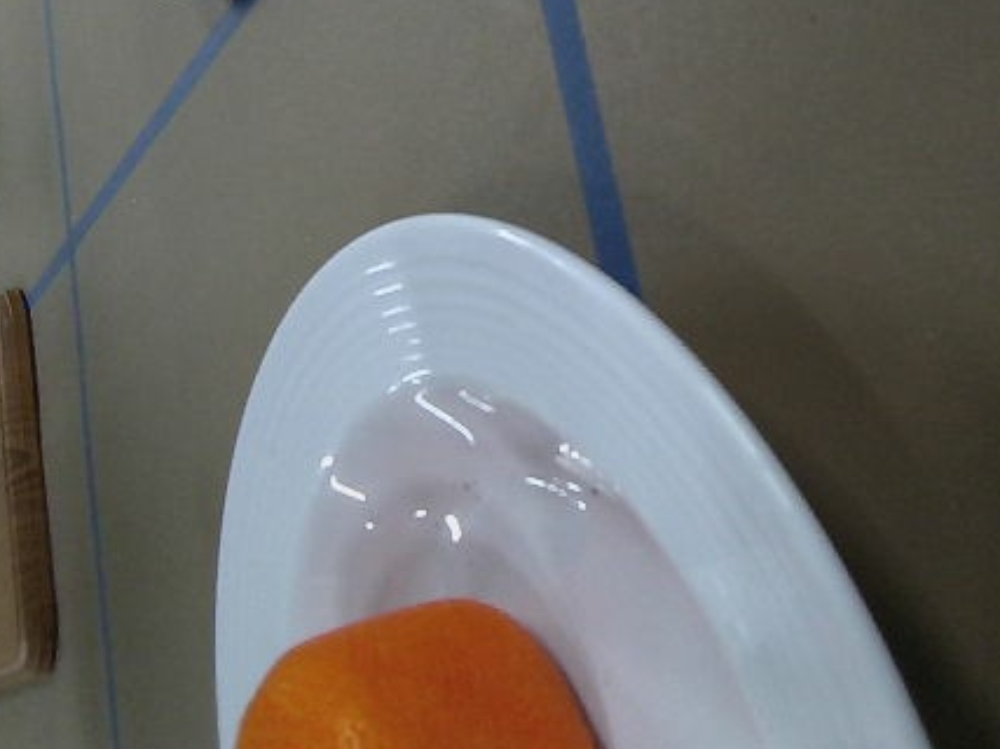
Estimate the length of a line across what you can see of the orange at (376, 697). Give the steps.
Physical span ≈ 5.8 cm
Edge pixels: (254, 697), (574, 697)
Span in the image = 574 − 254 = 320 px
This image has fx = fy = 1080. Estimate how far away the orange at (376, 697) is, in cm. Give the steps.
Depth = focal length × physical span ÷ span in the image = 1080 × 5.8 ÷ 320 = 19.6 cm
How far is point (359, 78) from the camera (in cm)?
29.3
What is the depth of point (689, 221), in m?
0.192
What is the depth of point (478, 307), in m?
0.183
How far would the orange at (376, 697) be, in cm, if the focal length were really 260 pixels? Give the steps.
Depth = focal length × physical span ÷ span in the image = 260 × 5.8 ÷ 320 = 4.7 cm
